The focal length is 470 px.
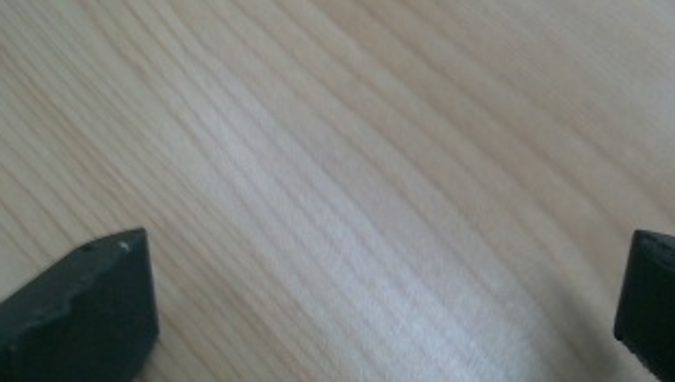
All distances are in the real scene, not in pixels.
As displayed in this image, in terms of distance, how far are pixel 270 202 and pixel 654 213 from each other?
0.310 ft

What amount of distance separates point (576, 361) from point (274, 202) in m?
0.07

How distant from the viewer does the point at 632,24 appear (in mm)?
147

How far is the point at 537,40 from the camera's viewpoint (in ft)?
0.47

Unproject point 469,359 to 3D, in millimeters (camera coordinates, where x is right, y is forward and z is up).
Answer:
(28, 97, -35)

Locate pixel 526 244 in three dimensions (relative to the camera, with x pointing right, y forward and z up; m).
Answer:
(0.044, 0.110, -0.013)

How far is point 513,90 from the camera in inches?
5.20

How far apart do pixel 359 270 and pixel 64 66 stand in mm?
97

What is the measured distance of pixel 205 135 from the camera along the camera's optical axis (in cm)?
12.1

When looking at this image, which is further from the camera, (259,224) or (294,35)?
(294,35)

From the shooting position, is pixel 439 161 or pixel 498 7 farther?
pixel 498 7

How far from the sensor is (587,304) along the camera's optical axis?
103 mm

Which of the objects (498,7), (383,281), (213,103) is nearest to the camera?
(383,281)

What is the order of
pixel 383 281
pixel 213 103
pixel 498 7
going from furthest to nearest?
pixel 498 7 → pixel 213 103 → pixel 383 281

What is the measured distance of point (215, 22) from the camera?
13.9 centimetres

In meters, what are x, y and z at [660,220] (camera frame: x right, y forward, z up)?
(0.080, 0.115, -0.007)

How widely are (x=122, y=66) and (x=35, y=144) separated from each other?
0.03 metres

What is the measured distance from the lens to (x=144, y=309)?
7.6cm

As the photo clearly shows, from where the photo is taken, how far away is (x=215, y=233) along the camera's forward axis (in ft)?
0.35

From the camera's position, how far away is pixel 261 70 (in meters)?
0.13

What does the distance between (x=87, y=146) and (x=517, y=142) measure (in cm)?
10.9

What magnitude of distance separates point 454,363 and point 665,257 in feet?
0.14
